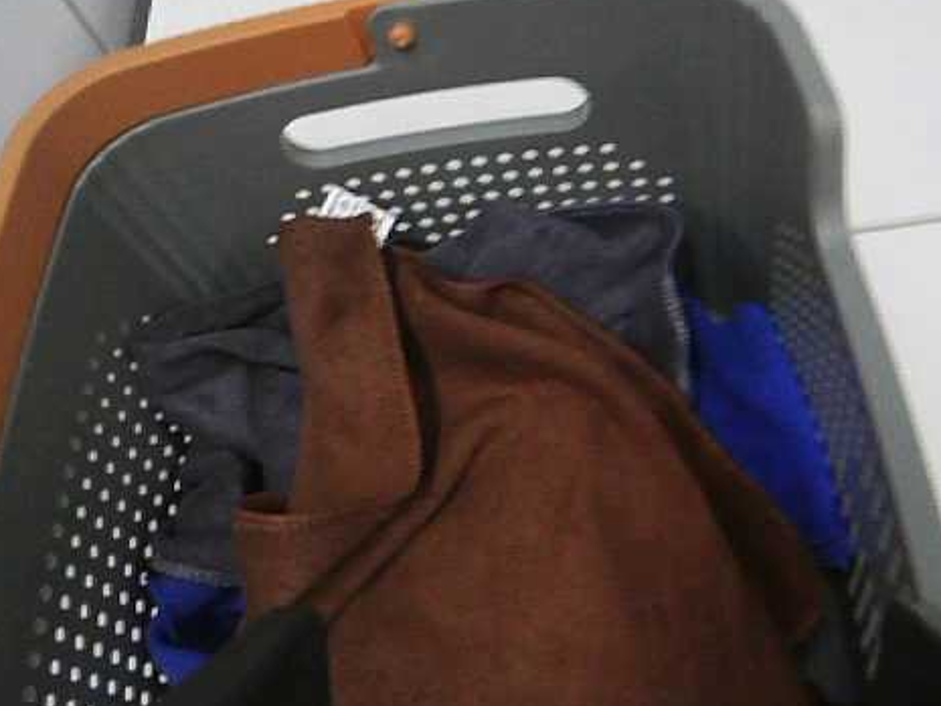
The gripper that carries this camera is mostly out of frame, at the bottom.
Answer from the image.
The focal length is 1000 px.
teleop check: sideways distance from claw to the brown towel at <545, 644> (millimetres)? Tell me briefly.
Maybe 15 millimeters left.
teleop check: sideways distance from claw to the basket at <765, 156> (millimetres)? Tell me briefly.
Maybe 62 millimeters right.
by how far is the basket at <765, 156> above or below the gripper axis in the wrist cam image
Report lengths in millimetres. Tell me briefly.
Just 33 millimeters up.
